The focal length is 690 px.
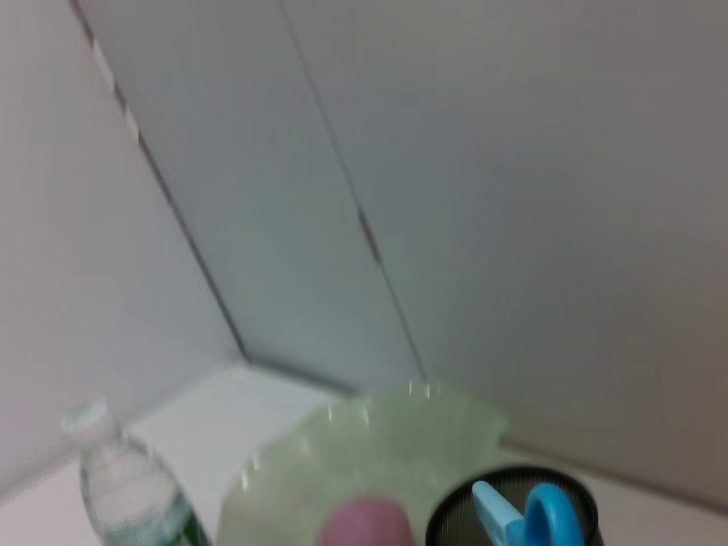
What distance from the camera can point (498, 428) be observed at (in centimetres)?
49.1

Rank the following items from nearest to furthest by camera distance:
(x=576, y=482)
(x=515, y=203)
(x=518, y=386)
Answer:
1. (x=576, y=482)
2. (x=515, y=203)
3. (x=518, y=386)

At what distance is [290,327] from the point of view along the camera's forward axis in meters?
0.779

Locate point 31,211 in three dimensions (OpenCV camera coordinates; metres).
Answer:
(-0.377, -0.071, 0.770)

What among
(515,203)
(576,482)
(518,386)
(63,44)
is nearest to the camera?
(576,482)

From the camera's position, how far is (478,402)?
0.523 metres

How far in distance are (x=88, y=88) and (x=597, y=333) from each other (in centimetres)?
64.3

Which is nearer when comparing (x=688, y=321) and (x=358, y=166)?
(x=688, y=321)

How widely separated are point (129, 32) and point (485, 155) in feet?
1.537

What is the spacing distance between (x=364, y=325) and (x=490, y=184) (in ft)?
0.827

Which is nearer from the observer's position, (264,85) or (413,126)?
(413,126)

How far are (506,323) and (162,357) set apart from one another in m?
0.538

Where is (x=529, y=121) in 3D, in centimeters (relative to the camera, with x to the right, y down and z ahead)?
(8.6, -8.4, 37.8)

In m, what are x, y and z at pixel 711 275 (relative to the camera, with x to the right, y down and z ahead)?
(0.168, 0.001, 0.344)

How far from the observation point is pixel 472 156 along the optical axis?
0.423m

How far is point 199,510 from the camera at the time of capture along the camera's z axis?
616 mm

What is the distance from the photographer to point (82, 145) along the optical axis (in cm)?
79.5

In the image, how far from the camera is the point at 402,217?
50.8 centimetres

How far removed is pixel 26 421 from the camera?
2.591 ft

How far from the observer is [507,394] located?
0.519 m

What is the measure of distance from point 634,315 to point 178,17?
0.467 m

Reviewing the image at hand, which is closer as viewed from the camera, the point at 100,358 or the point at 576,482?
the point at 576,482

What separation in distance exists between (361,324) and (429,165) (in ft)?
0.744
